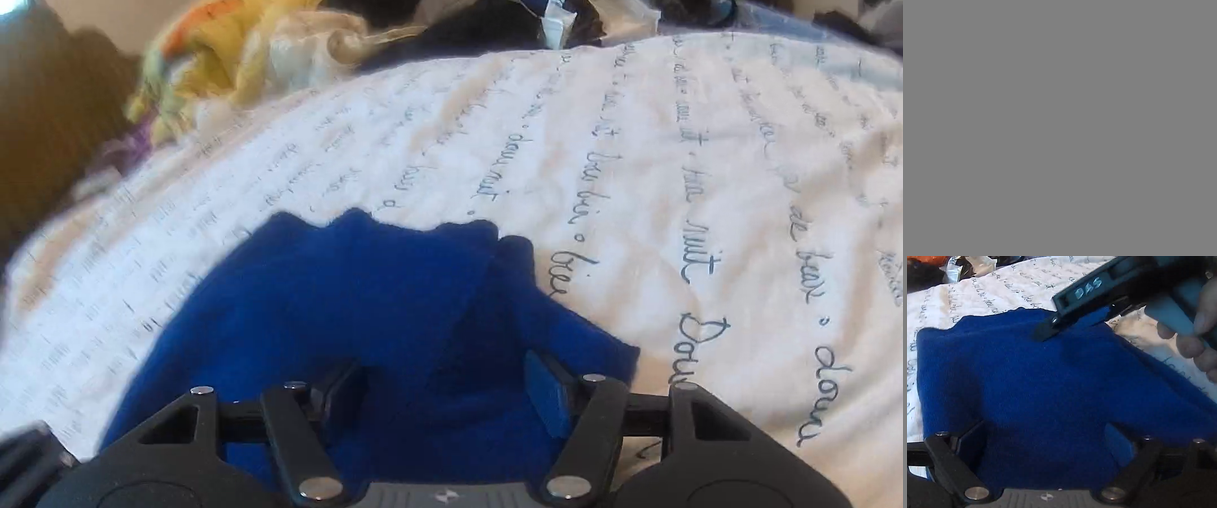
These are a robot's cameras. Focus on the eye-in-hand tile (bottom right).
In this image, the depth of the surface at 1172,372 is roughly 20 centimetres.
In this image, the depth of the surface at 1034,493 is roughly 6 centimetres.
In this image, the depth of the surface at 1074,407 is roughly 16 centimetres.
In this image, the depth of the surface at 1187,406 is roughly 16 centimetres.
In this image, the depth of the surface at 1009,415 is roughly 15 centimetres.
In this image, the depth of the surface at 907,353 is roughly 25 centimetres.
